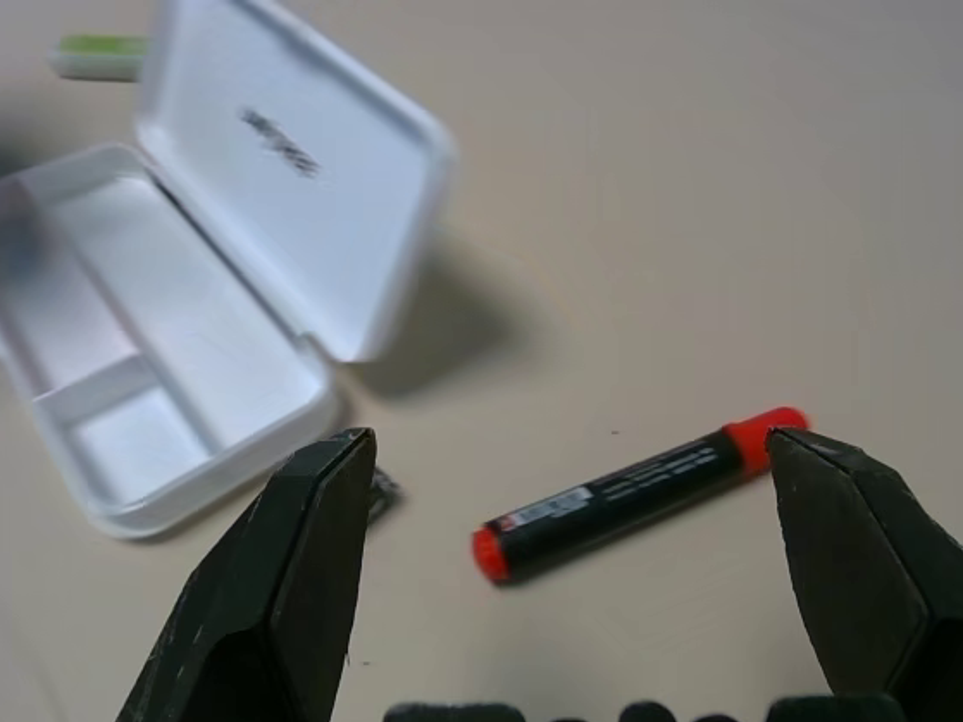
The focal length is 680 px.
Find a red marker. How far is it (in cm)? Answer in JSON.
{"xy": [624, 490], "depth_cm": 20.8}
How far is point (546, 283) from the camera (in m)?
0.282
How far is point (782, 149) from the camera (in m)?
0.350
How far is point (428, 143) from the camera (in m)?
0.207
